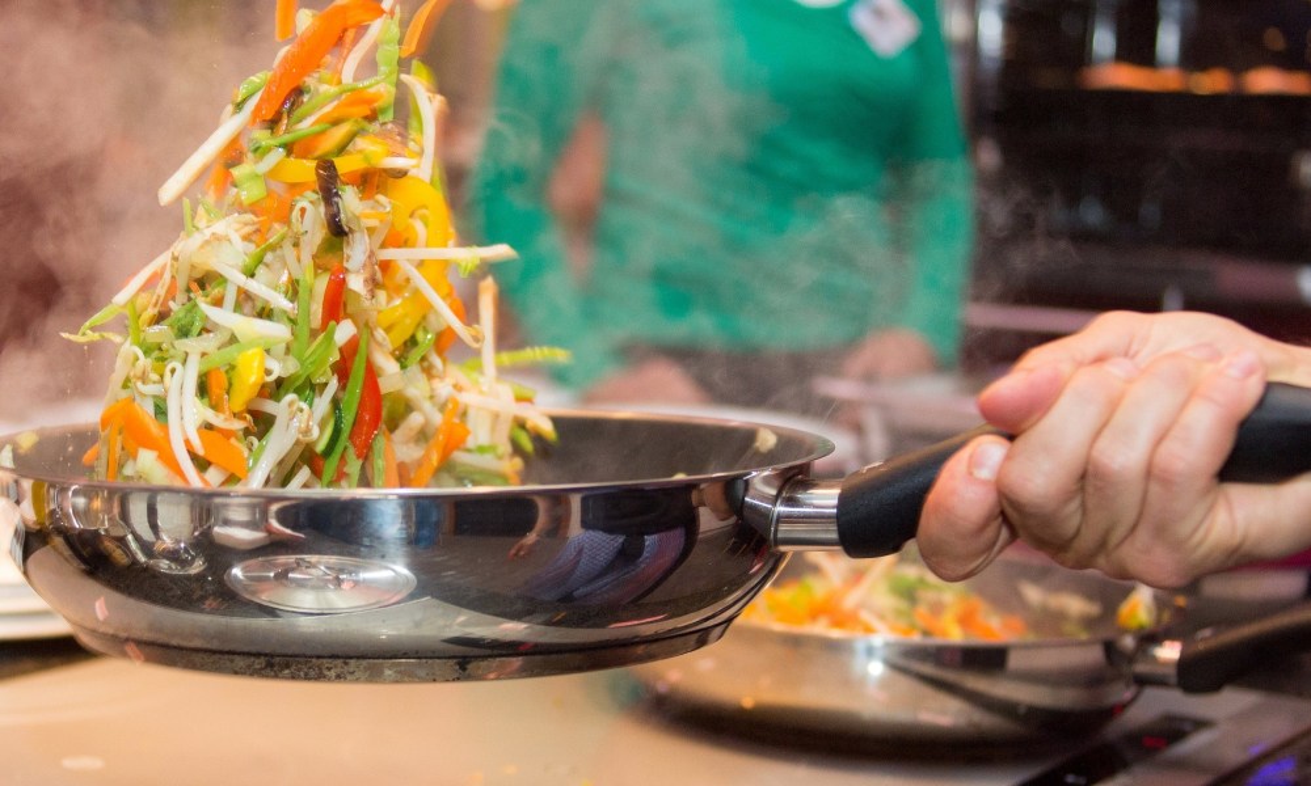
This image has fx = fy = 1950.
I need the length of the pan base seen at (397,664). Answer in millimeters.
approx. 203 millimeters
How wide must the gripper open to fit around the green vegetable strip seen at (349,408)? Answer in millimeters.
approx. 6 millimeters
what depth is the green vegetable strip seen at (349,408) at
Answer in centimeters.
approx. 67.6 centimeters
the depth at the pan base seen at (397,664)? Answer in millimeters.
approx. 619 millimeters
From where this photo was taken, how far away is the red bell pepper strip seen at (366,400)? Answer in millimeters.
approx. 681 millimeters
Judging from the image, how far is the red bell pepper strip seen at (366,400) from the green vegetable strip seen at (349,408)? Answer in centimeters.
approx. 0.7 centimeters
